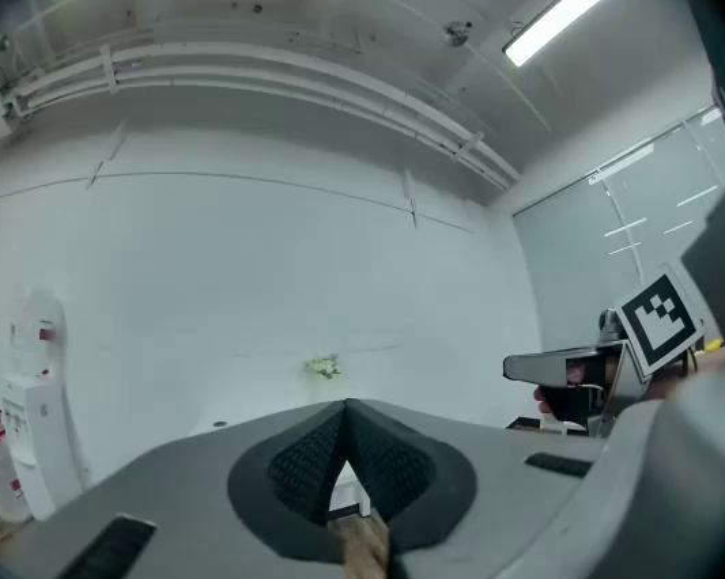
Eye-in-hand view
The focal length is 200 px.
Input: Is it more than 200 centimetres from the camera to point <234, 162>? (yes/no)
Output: No.
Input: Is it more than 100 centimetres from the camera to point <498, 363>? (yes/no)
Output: Yes.
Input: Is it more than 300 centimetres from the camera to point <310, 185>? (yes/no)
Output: No.
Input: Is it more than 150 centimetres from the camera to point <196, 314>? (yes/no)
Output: No.
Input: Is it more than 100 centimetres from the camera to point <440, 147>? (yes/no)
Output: Yes.
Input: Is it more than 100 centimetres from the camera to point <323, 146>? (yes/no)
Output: Yes.
